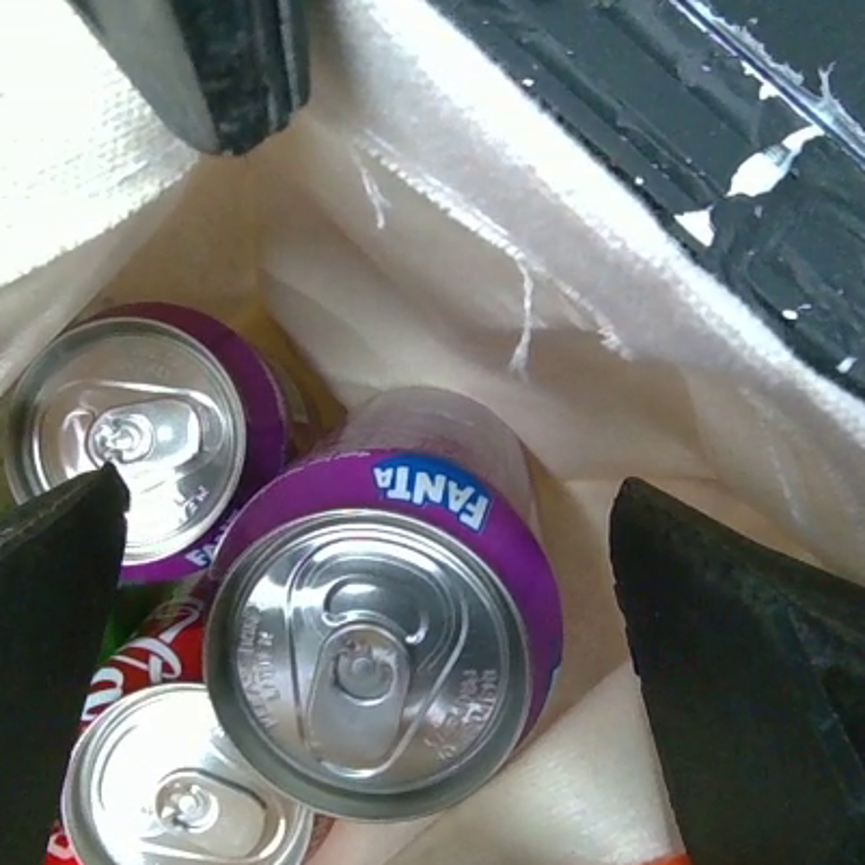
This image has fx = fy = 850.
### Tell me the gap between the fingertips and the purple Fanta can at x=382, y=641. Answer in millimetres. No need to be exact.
25 millimeters

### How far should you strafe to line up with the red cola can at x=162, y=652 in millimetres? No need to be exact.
45 millimeters left

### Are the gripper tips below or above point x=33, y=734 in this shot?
above

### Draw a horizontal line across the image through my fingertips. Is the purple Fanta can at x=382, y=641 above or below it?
below

